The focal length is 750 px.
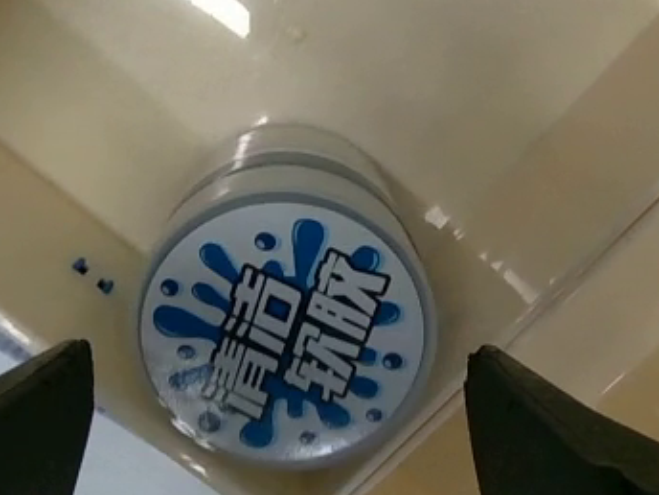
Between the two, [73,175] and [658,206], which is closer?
[658,206]

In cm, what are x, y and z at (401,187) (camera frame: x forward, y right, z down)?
(21.7, 2.0, -1.7)

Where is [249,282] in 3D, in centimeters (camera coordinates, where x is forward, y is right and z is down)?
(15.0, -1.6, 0.7)

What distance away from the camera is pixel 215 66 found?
0.206 meters

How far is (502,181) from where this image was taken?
217 millimetres

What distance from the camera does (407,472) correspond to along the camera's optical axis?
24.1 centimetres

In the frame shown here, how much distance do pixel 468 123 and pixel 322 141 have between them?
4.2cm

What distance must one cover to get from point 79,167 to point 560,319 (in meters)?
0.149

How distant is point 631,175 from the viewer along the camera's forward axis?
0.164 meters

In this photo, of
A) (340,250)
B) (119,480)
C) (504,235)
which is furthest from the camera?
(119,480)

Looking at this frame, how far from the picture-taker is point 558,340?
23.3cm

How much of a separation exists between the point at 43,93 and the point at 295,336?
0.108 meters

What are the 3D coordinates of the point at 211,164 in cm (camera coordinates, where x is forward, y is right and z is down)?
(21.0, -3.3, -2.3)

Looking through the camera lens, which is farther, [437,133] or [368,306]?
[437,133]

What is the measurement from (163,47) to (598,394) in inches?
6.62

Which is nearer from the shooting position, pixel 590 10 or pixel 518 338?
pixel 518 338

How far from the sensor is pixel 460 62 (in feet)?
0.685

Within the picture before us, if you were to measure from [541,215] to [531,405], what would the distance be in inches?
3.41

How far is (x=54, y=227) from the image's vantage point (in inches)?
7.74

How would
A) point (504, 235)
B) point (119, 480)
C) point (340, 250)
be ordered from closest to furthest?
point (340, 250) → point (504, 235) → point (119, 480)

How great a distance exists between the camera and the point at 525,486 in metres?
0.109

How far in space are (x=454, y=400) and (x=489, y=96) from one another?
0.298ft

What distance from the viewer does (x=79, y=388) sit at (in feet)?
0.462
